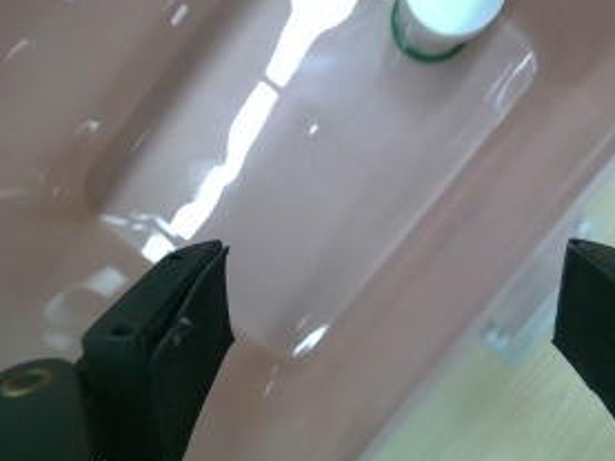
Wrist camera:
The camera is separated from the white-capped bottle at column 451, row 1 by 6.9 inches.
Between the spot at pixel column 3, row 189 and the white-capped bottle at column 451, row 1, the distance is 7.5 inches.
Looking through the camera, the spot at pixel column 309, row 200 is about 9.6 inches away.
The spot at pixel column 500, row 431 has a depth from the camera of 10.0 inches.
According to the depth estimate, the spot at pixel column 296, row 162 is 9.5 inches from the camera.
